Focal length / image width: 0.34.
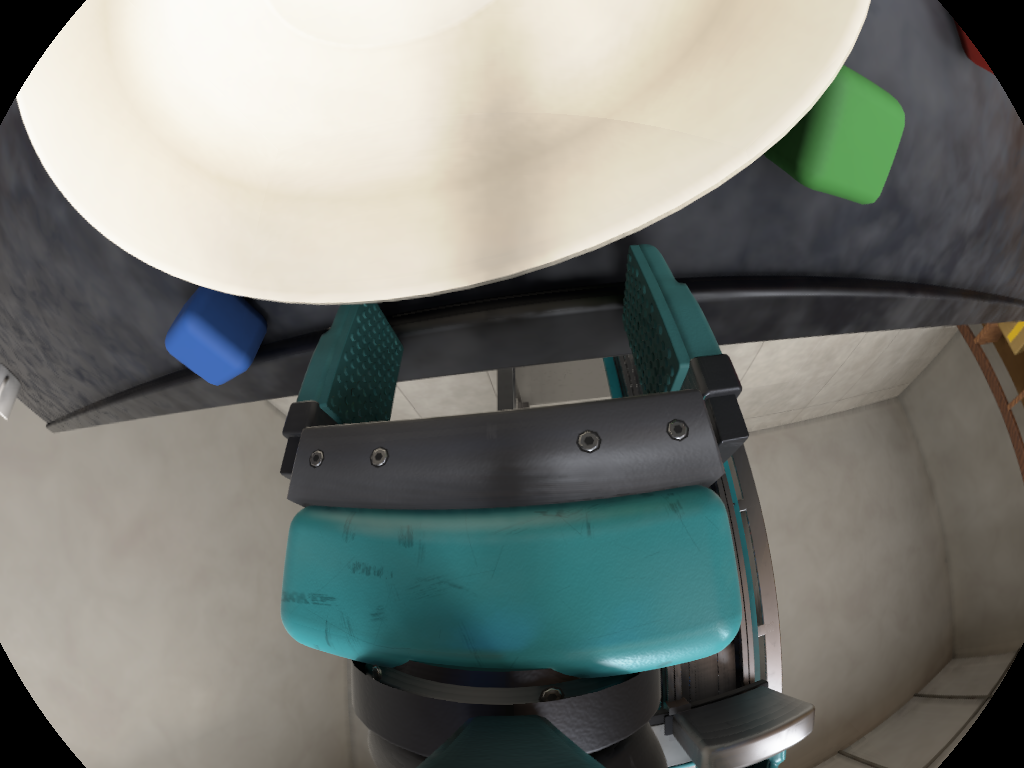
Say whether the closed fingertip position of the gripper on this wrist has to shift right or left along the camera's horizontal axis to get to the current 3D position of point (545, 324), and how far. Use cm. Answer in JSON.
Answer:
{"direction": "right", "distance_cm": 1.8}

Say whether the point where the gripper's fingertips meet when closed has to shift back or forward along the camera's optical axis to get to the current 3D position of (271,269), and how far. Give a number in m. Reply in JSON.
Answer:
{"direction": "back", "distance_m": 0.063}

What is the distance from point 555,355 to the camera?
16.0 cm

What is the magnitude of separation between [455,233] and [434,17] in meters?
0.065

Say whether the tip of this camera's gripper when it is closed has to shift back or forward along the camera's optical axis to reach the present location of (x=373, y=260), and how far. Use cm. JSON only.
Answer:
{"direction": "back", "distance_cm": 5.9}

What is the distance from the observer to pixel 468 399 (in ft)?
6.243

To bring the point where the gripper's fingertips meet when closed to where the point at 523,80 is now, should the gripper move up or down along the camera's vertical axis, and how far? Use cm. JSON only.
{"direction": "up", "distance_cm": 4.3}

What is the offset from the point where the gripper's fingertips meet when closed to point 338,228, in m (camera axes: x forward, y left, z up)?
(-0.057, 0.038, 0.006)

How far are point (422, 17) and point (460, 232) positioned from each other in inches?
2.60

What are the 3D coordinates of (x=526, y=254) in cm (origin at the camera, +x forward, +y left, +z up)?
(6.2, -0.3, 2.4)

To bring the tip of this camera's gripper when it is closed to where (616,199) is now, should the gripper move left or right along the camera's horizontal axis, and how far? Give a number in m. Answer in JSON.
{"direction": "right", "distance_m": 0.024}

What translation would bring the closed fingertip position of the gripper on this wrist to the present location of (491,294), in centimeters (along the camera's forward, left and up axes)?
(1.9, 0.5, 0.7)

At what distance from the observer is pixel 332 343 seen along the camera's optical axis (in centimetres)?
10.1

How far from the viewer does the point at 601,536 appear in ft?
0.172

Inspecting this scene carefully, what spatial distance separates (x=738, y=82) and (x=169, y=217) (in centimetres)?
13.0

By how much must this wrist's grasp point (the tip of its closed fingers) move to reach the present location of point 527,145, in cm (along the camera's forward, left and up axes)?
(-5.9, -0.8, 2.5)

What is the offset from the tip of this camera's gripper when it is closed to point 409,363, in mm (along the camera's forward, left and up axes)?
(34, 45, -22)

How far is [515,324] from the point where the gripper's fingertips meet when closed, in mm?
17

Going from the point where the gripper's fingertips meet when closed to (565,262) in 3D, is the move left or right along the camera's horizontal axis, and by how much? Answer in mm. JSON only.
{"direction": "right", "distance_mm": 26}

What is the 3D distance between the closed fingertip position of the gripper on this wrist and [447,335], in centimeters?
3.2
